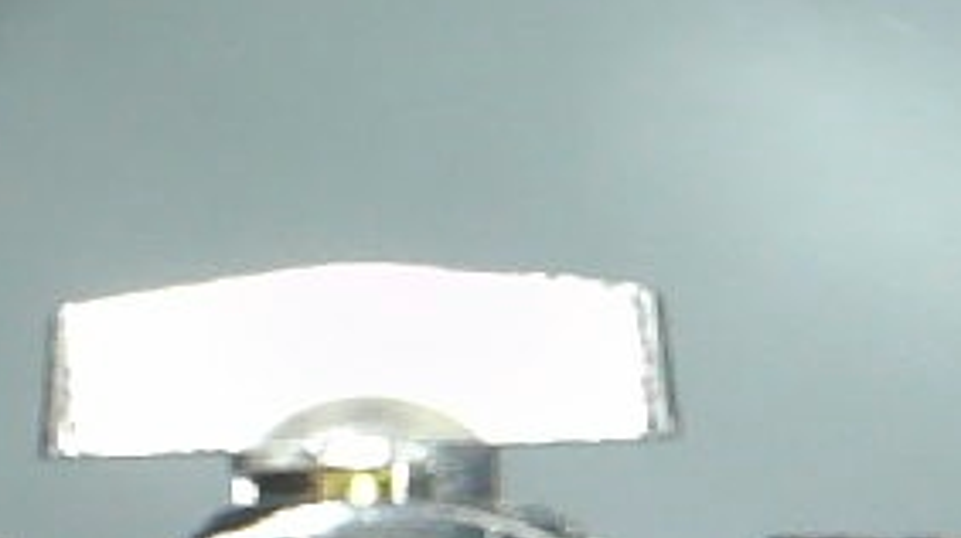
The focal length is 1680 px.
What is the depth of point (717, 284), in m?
1.264
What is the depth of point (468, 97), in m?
1.355
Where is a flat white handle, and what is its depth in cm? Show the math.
Pixel: (356, 359)
Edges: (51, 366), (664, 348)
Apparent size = √((664 − 51)² + (366 − 348)²) = 613 px
Real size ≈ 8.2 cm
Distance = focal length × real size ÷ apparent size = 1680 × 8.2 ÷ 613 = 22.5 cm
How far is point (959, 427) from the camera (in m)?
1.236
